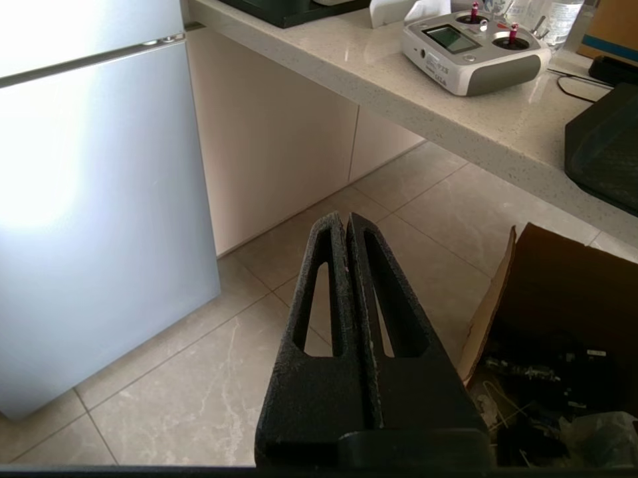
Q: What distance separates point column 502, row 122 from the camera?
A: That's 0.561 m.
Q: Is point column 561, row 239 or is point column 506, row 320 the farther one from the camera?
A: Point column 506, row 320.
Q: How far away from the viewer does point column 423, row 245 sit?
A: That's 1.639 m.
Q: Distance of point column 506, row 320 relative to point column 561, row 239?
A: Somewhere around 0.350 m.
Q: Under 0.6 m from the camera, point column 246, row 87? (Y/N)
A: N.
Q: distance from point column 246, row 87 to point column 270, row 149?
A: Looks like 0.231 m.
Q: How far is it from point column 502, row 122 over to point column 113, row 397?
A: They're about 1.145 m apart.
